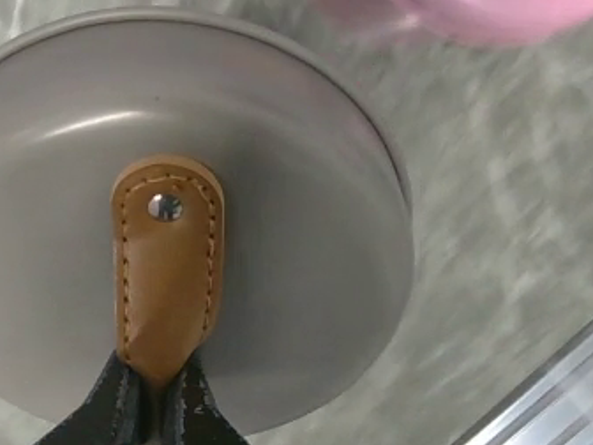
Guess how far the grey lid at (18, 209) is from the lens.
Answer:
0.117 m
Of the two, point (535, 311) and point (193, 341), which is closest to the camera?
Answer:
point (193, 341)
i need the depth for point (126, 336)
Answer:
0.125 m
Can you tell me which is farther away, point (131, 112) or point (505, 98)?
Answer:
point (505, 98)
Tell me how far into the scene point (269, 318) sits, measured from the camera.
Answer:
0.140 m
